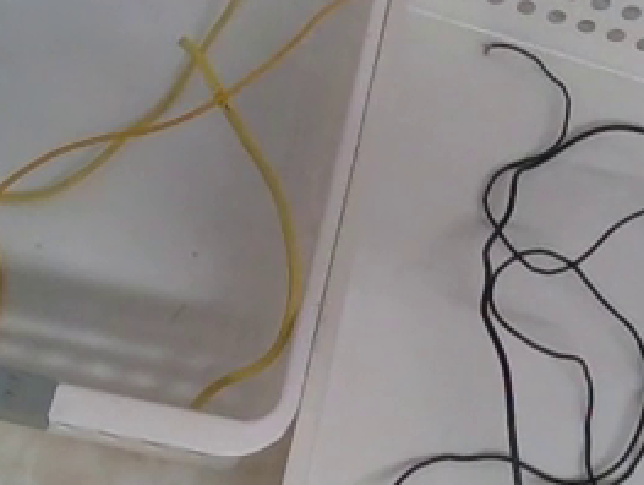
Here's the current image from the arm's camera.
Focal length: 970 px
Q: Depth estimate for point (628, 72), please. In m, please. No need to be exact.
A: roughly 0.45 meters
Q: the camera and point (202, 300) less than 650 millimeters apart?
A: yes
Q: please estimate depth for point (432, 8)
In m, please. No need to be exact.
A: roughly 0.44 meters
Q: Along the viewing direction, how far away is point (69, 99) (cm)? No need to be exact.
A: roughly 40 centimeters
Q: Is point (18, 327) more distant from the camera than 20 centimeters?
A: yes
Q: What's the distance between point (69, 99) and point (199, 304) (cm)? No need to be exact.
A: roughly 10 centimeters
